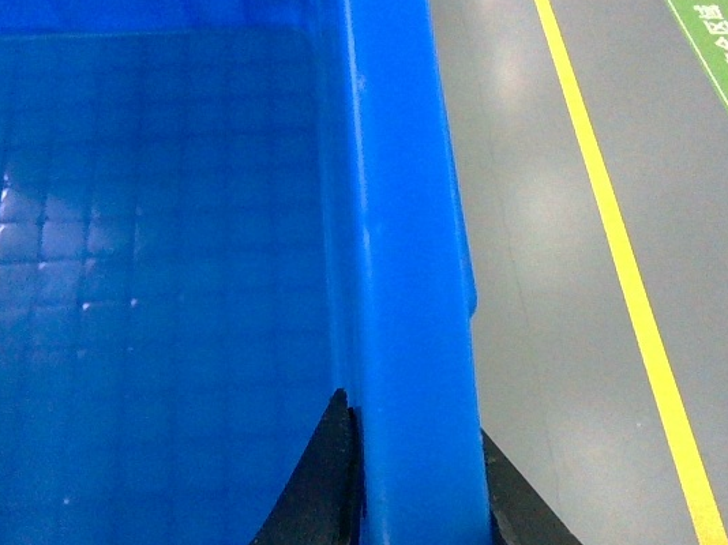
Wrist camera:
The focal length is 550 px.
Input: What is the distance between the spot at (401,338) and the spot at (280,192), measured point to point in centimetres?
Output: 19.2
Input: Please estimate how far the spot at (267,218) lies from the spot at (123,36). In centimetres, please.
Output: 12.6
Input: how far away is the spot at (280,192) from the camera in this shot
In centimetres, please.
Output: 25.8
Input: Is the spot at (385,478) less than 10 cm from the camera?
Output: Yes.
